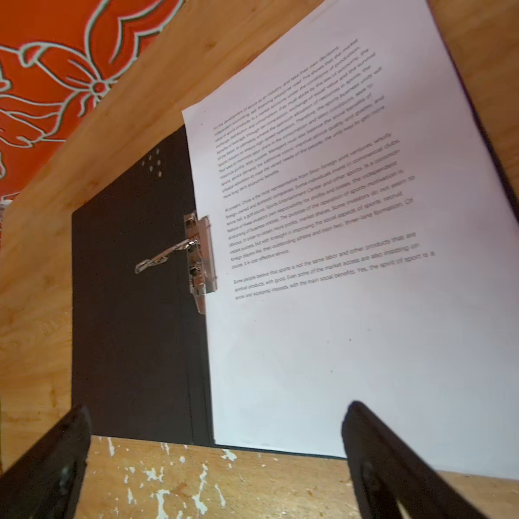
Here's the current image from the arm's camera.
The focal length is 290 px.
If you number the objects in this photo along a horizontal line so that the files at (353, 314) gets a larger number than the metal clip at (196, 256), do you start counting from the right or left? left
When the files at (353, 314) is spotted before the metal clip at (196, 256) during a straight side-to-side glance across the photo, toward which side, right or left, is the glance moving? left
